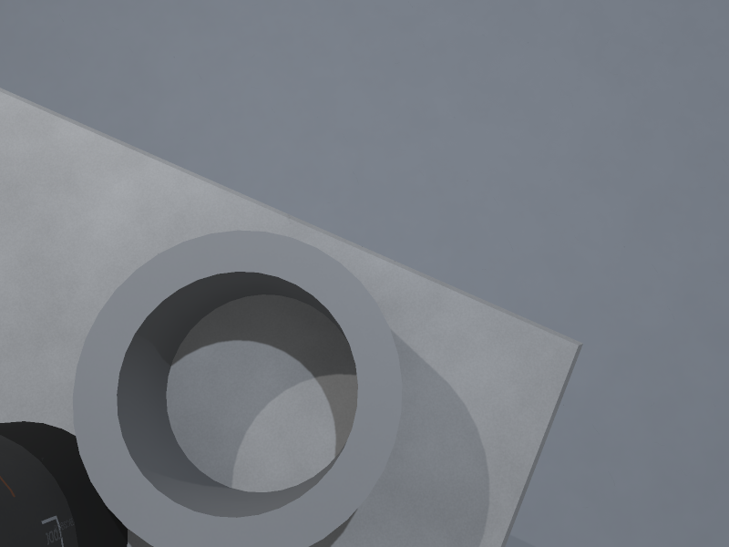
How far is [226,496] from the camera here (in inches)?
8.58

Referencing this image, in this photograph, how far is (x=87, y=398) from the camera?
0.636 ft

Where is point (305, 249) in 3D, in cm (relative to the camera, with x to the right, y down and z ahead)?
(-1.9, -0.8, 20.3)

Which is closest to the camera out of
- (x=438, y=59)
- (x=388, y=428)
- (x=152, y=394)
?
(x=388, y=428)

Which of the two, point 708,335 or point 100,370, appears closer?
point 100,370

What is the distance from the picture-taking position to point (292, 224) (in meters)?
0.254

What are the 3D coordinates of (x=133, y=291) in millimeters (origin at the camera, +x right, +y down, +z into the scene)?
(-75, 6, 200)

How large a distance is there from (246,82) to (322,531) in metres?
0.863

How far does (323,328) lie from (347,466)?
6.8 centimetres

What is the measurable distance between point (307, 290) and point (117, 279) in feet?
0.315

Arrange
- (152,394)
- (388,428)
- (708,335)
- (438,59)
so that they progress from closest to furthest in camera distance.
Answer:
(388,428) → (152,394) → (708,335) → (438,59)

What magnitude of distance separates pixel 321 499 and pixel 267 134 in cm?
80.4

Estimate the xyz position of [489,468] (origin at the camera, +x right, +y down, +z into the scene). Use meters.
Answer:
(0.048, 0.074, 0.235)

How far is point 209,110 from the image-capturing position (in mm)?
938

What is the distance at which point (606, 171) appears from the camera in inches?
36.00

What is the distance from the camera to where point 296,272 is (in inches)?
7.92

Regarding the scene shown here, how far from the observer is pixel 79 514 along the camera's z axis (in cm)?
20.0

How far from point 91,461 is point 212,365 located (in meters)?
0.062

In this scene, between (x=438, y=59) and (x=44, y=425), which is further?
(x=438, y=59)

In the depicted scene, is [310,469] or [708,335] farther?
[708,335]

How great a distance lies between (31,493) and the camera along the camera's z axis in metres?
0.181

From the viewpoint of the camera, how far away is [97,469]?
19.0cm

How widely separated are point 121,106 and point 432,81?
1.561ft
